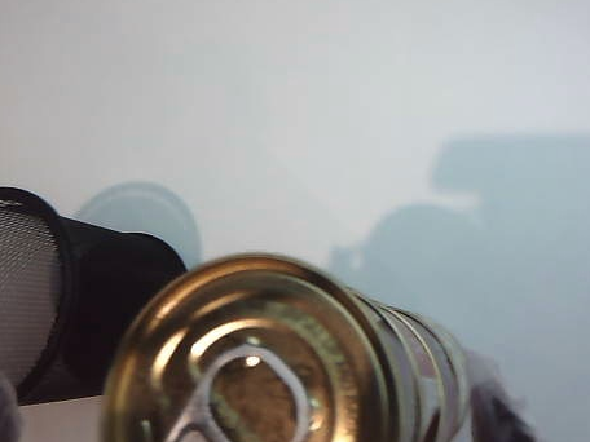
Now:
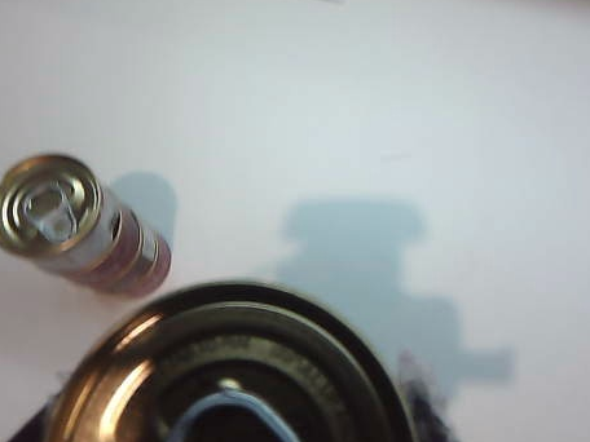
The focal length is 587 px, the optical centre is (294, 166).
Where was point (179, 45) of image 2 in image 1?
[542, 25]
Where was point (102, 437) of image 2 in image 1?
moved
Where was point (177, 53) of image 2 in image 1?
[538, 38]
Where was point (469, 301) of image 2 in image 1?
out of view
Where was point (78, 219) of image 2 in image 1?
hidden
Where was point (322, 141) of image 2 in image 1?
out of view
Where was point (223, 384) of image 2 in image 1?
moved
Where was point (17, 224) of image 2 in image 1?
hidden
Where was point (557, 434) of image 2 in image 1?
out of view
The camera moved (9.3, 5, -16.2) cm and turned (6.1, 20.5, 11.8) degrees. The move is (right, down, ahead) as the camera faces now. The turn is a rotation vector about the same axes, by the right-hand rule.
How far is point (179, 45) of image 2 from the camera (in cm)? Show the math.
Match in image 1: (542, 25)
Lens distortion: small
With the camera's turn undone = (542, 25) rotated by (-6.1, -20.5, -11.8) degrees = (293, 75)
Parallax in x = 293 − 179 = 114 px
Pixels from centre = 293 − 294 = -1 px
Depth = (focal length × move right − pixels from centre × move ahead) / parallax = (587 × 9.3 − (-1) × (-16.2)) / 114 = (5459.1 − 16.2) / 114 = 5442.9 / 114 = 47.7 cm
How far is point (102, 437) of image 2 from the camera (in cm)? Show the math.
Match in image 1: it moved, so can't triangulate
Depth ≈ 8.9 cm
